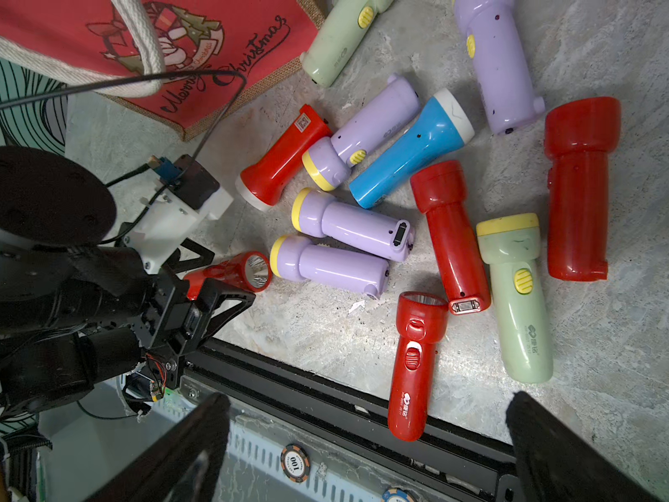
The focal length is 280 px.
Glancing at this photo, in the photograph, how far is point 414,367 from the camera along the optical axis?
240mm

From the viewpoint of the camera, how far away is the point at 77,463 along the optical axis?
55.3cm

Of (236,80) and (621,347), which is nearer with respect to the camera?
(621,347)

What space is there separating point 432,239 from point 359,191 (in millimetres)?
81

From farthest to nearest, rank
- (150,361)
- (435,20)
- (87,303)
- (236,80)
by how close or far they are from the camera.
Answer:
(150,361) → (236,80) → (435,20) → (87,303)

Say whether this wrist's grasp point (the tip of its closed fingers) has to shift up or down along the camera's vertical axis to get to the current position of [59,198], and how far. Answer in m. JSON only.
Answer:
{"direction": "up", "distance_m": 0.078}

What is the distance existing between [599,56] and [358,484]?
17.19 inches

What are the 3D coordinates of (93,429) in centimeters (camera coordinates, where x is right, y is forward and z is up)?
(-40.9, 53.2, -28.5)

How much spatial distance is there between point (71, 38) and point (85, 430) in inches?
22.84

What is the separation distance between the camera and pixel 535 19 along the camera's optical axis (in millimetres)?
231

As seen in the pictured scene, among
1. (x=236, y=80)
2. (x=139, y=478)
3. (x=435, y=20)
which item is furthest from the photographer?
(x=236, y=80)

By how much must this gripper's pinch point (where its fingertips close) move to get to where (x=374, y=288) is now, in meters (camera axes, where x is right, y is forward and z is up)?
(0.028, 0.167, 0.018)

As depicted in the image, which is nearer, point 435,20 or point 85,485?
point 435,20

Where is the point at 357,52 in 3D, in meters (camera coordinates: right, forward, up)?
(0.027, 0.305, 0.202)

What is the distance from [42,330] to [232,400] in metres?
0.210

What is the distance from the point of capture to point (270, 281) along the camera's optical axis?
1.153 ft

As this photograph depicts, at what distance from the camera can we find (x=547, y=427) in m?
0.070

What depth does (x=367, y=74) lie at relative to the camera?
0.300 meters

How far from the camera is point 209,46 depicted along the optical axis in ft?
0.974

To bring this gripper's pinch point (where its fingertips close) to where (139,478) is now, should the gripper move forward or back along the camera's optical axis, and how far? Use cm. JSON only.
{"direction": "back", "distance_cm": 2.6}

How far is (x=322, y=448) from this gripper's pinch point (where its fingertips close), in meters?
0.274

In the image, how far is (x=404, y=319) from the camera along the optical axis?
0.792 ft

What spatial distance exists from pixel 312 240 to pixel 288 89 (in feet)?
0.572

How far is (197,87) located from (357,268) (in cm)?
27.3

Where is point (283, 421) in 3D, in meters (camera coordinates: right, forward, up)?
(-0.058, 0.346, -0.189)

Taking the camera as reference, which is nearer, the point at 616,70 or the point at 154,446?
the point at 154,446

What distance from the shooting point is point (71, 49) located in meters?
0.257
